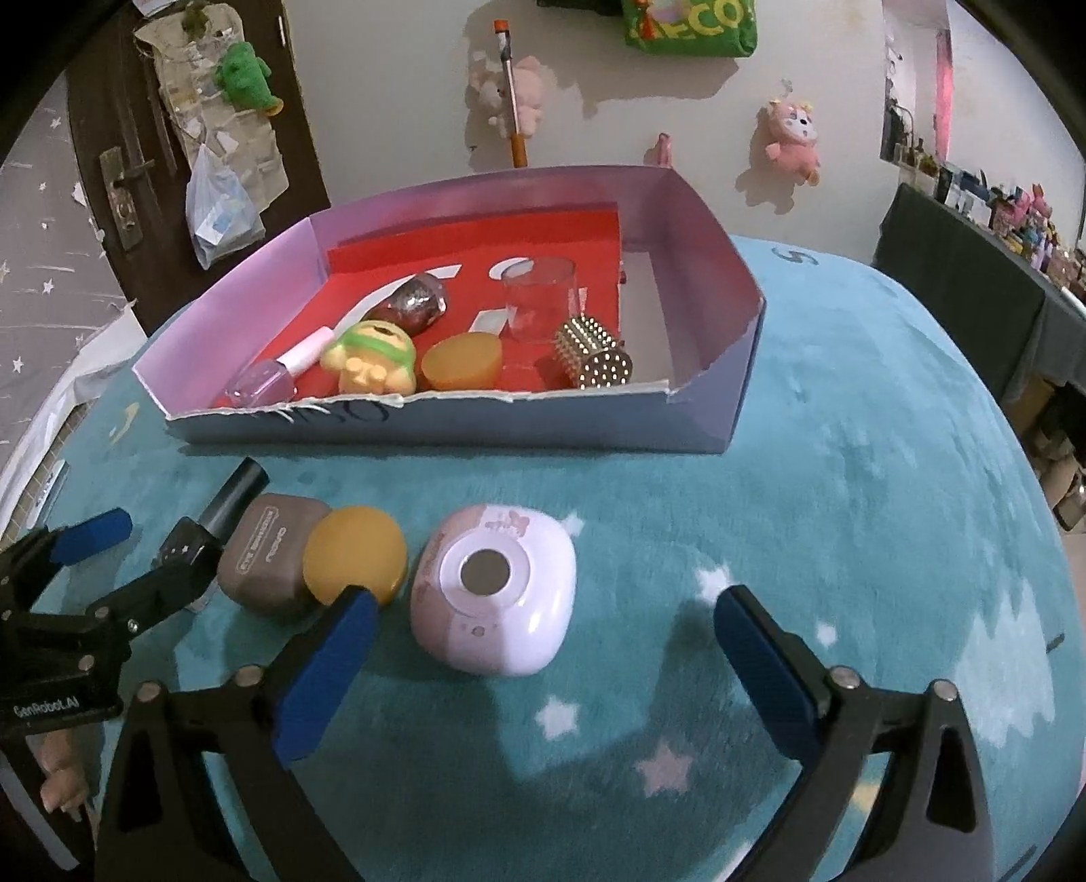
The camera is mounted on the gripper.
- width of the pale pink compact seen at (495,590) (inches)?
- Around 1.8 inches, I'd say.
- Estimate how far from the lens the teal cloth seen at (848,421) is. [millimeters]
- Roughly 157 millimeters from the viewpoint.
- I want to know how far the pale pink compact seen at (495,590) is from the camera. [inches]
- 4.1 inches or so.
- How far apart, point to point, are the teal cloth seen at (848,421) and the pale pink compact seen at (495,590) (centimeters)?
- Straight line: 17.3 centimeters.
